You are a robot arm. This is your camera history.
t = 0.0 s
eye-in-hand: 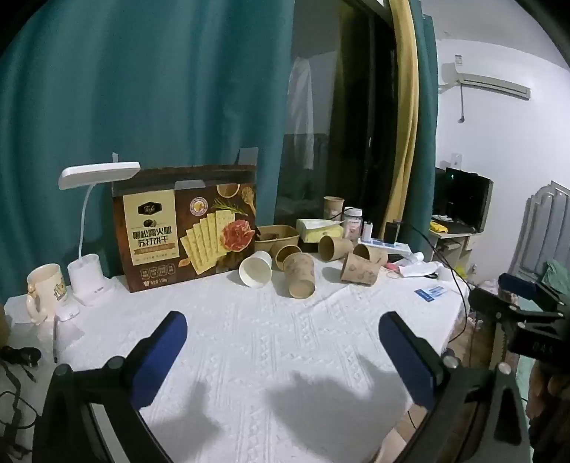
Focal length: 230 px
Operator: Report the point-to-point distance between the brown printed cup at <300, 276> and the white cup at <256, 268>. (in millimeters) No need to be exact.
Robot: 106
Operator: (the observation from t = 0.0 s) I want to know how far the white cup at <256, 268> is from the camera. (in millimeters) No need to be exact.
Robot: 502
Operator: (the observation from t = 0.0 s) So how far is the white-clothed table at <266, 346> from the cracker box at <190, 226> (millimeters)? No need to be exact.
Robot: 299
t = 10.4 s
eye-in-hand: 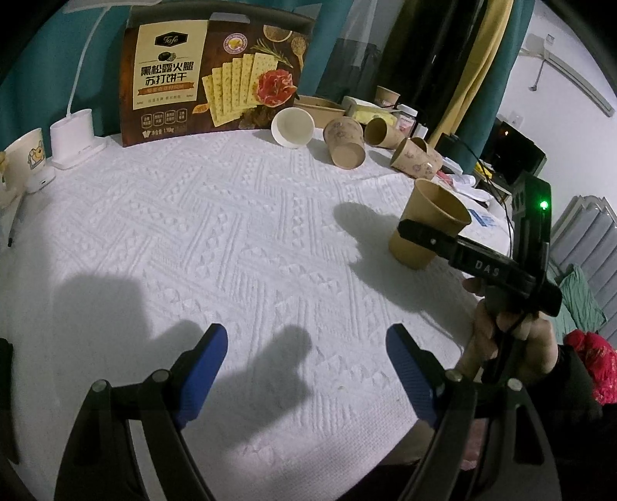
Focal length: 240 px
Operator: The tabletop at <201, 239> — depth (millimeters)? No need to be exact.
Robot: 197
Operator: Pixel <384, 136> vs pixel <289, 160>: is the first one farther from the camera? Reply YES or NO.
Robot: YES
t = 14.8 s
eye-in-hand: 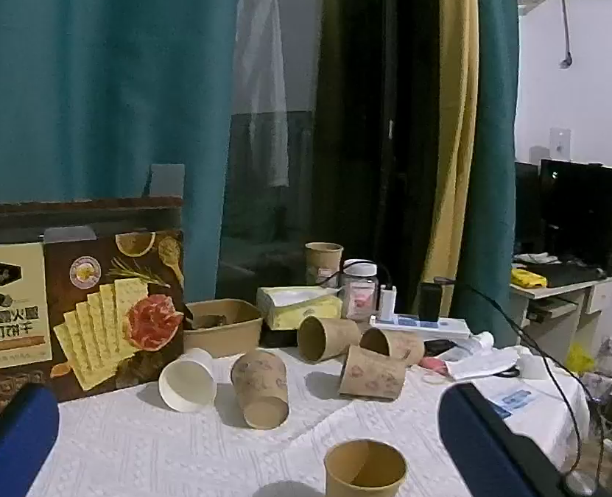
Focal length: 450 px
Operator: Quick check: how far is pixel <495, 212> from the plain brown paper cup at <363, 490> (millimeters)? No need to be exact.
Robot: 1100
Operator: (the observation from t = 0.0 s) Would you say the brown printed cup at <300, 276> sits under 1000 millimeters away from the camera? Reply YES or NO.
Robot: YES
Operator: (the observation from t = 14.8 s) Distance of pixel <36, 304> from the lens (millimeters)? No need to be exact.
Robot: 469
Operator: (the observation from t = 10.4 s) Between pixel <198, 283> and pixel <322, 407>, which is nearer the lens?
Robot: pixel <322, 407>
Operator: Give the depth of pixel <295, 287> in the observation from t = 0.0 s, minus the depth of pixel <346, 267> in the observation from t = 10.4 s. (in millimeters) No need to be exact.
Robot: 238
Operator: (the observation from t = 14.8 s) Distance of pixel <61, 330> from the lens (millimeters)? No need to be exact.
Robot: 498
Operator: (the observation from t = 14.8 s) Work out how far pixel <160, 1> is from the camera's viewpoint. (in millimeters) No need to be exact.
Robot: 588
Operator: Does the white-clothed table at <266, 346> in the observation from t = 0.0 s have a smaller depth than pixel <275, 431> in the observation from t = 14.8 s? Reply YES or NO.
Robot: YES
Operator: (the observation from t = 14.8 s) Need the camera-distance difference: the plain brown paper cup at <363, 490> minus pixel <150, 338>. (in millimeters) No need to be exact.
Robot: -277
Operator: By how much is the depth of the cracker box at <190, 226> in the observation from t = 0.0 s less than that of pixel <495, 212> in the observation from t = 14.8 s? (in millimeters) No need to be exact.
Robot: 777
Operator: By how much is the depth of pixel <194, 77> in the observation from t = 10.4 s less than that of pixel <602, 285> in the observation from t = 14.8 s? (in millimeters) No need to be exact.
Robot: 1372
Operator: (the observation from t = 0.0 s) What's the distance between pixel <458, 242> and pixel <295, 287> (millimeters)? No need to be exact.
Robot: 1543
